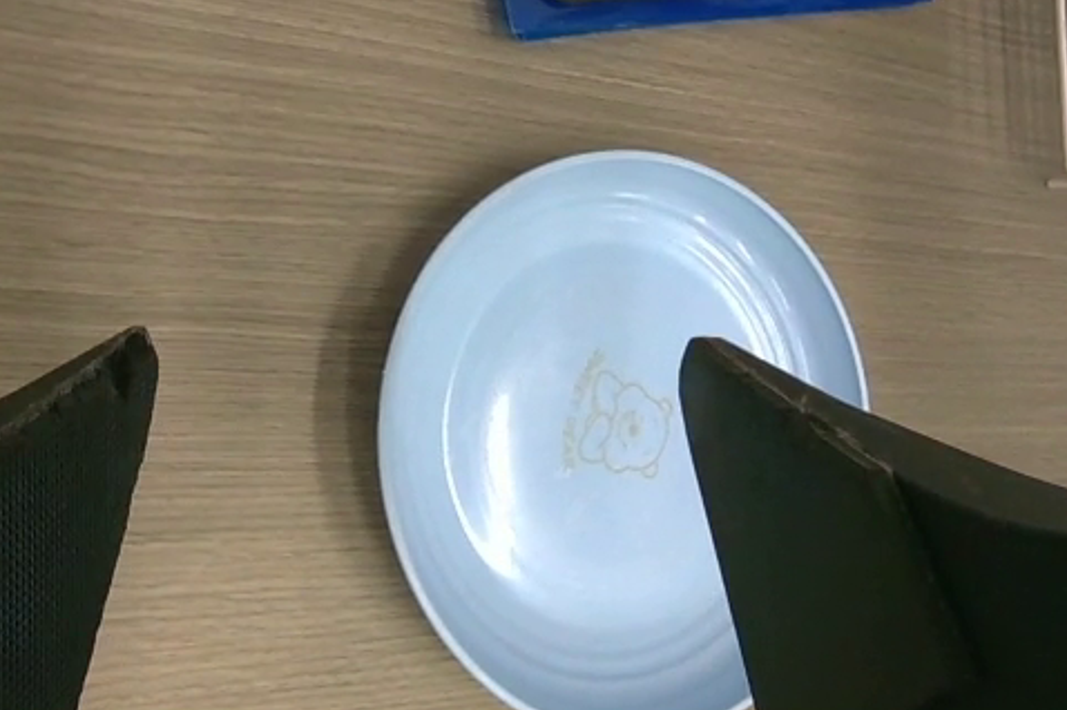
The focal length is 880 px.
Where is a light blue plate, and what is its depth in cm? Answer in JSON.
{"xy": [550, 534], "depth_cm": 30.1}
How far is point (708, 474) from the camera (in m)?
0.138
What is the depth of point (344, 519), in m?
0.281
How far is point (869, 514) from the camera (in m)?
0.089
